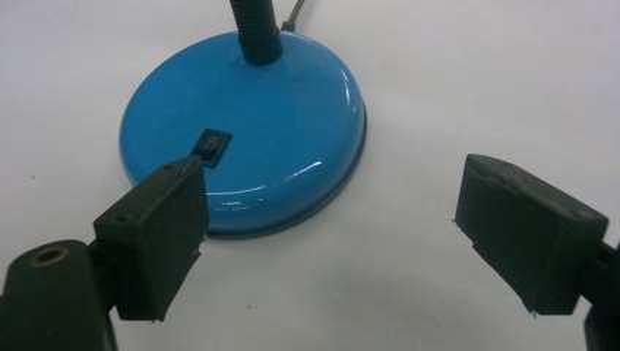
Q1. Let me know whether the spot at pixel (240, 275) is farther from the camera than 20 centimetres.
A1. No.

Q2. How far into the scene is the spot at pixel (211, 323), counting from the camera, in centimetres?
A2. The distance from the camera to the spot at pixel (211, 323) is 13.8 centimetres.

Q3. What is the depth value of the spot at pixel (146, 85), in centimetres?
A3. The camera sees the spot at pixel (146, 85) at a depth of 18.5 centimetres.

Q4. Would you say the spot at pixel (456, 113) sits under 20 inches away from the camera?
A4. Yes.

